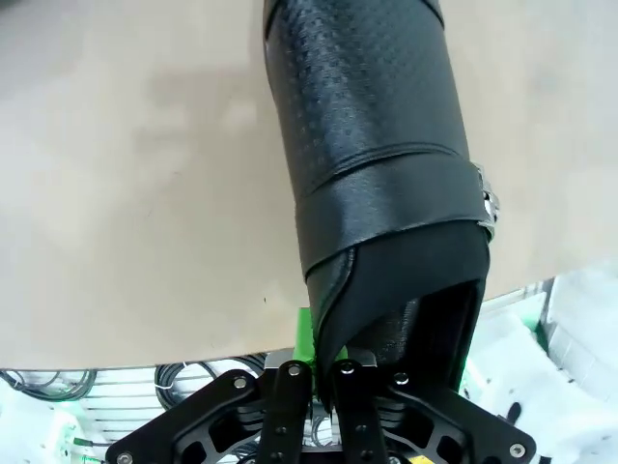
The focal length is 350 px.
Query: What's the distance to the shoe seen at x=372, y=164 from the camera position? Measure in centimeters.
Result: 10.2 centimeters.
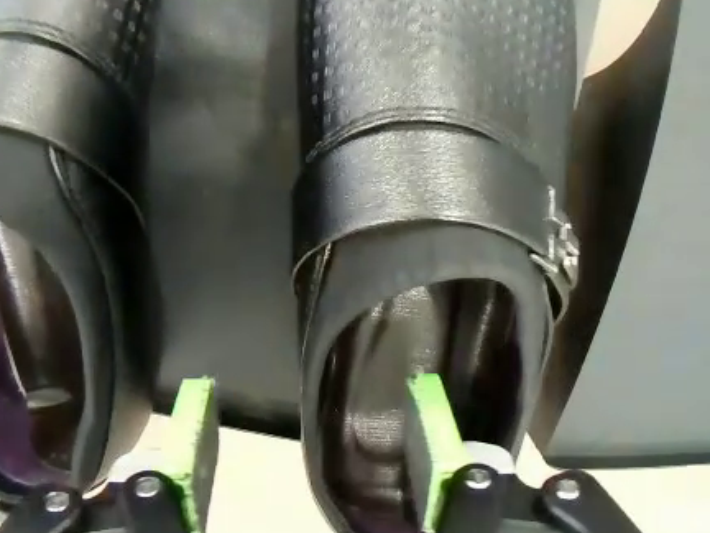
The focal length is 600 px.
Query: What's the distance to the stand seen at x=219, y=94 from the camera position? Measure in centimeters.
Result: 19.5 centimeters.
